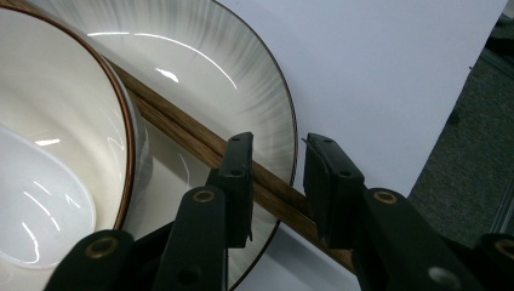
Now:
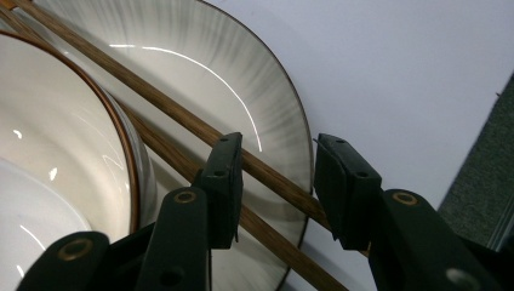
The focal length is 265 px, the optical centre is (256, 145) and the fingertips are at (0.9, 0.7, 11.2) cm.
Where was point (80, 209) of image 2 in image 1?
[83, 180]
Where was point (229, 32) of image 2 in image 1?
[214, 16]
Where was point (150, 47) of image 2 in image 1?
[143, 34]
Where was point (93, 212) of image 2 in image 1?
[94, 184]
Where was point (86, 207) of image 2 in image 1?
[87, 180]
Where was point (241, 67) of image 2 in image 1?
[228, 50]
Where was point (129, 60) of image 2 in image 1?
[122, 47]
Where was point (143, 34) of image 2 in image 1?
[135, 22]
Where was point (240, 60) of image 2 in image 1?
[226, 43]
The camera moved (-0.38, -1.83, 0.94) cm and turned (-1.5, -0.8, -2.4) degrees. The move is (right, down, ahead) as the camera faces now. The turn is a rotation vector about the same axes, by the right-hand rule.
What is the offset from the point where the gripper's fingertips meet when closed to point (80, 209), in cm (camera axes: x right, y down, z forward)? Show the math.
In image 1: (83, 180)
Lens distortion: small
Without the rotation = (83, 180) rotated by (1.5, 0.8, 2.4) degrees = (88, 166)
Parallax in y = 166 - 209 = -43 px
Pixels from centre = 166 - 145 = 21 px
Depth = (focal length * move down - pixels from centre * move ahead) / parallax = (265 * (-1.83) - 21 * 0.94) / (-43) = (-484.95 - 19.74) / (-43) = -504.69 / (-43) = 11.7 cm
Right of the camera = (x - centre x) * depth / focal length = (80 - 256) * 11.7 / 265 = -7.8 cm
Down from the camera = (y - centre y) * depth / focal length = (209 - 145) * 11.7 / 265 = 2.8 cm
Offset = (right, down, depth) - fingertips = (-7.8, 2.8, 11.7) - (0.9, 0.7, 11.2) = (-8.7, 2.1, 0.5) cm
Between the fingers? no
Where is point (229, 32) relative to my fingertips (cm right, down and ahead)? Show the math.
In image 1: (214, 16)
Lens distortion: small
Without the rotation = (214, 16) rotated by (1.5, 0.8, 2.4) degrees = (223, 6)
Parallax in y = 6 - 32 = -26 px
Pixels from centre = 6 - 145 = -139 px
Depth = (focal length * move down - pixels from centre * move ahead) / parallax = (265 * (-1.83) - (-139) * 0.94) / (-26) = (-484.95 - (-130.66)) / (-26) = -354.29 / (-26) = 13.6 cm
Right of the camera = (x - centre x) * depth / focal length = (229 - 256) * 13.6 / 265 = -1.4 cm
Down from the camera = (y - centre y) * depth / focal length = (32 - 145) * 13.6 / 265 = -5.8 cm
Offset = (right, down, depth) - fingertips = (-1.4, -5.8, 13.6) - (0.9, 0.7, 11.2) = (-2.3, -6.5, 2.4) cm
Between the fingers? no
